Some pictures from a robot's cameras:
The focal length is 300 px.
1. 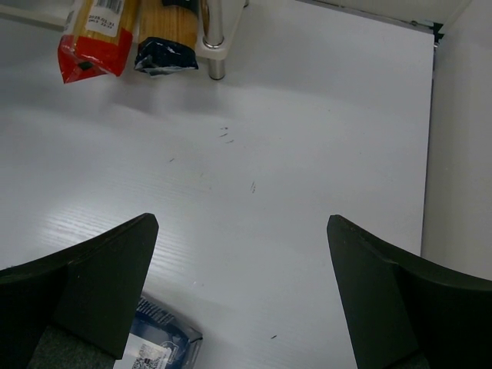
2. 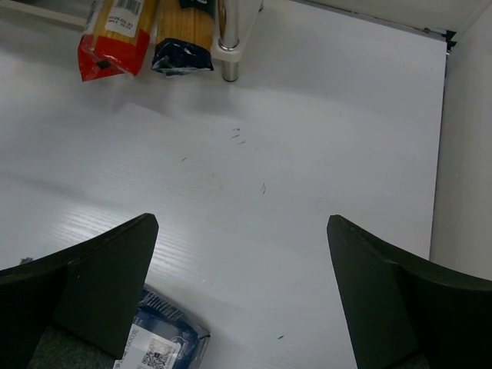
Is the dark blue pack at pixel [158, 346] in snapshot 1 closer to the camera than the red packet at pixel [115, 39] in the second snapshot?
Yes
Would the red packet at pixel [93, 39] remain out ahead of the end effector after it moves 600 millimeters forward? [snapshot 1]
No
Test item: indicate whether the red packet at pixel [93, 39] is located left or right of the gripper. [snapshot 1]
Left
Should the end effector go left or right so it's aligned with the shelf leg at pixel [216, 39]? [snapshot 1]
Left
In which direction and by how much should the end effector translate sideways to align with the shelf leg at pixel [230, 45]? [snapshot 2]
26 millimeters to the left
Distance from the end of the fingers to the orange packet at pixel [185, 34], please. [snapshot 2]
308 millimeters
